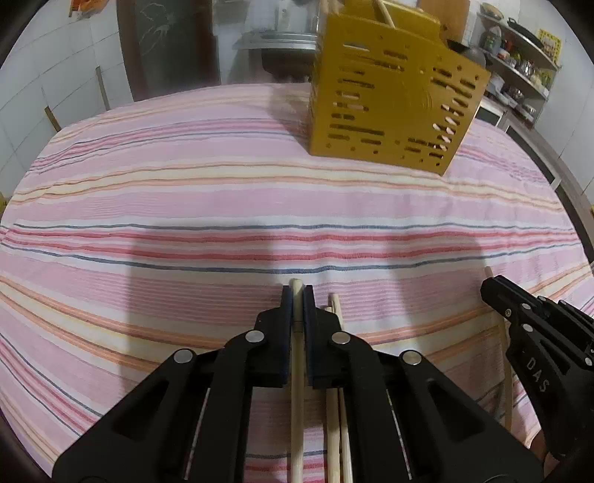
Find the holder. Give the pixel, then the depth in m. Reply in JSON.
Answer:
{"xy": [394, 112], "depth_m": 0.158}

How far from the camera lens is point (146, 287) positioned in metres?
0.118

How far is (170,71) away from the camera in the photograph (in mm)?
1022

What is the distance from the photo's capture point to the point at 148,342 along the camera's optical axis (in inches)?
3.94

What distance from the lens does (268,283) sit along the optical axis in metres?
0.128

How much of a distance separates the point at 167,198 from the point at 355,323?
0.157 metres

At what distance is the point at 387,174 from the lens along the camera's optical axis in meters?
0.191

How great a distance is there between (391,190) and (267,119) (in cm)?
15.0

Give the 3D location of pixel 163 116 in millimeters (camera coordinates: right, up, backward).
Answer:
(-173, 155, -230)

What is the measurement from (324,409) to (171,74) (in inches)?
66.72

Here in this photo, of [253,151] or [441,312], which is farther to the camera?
[253,151]

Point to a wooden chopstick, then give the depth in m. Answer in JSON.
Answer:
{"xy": [296, 390], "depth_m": 0.095}

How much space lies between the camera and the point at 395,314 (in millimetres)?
121

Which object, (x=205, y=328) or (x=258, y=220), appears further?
(x=258, y=220)

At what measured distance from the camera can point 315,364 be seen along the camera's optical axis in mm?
63

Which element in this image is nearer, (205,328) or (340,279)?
(205,328)

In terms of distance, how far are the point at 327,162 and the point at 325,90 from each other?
0.064m

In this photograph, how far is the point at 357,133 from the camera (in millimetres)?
180

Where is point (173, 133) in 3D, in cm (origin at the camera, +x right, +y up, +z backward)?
(-13.4, 11.3, -20.6)
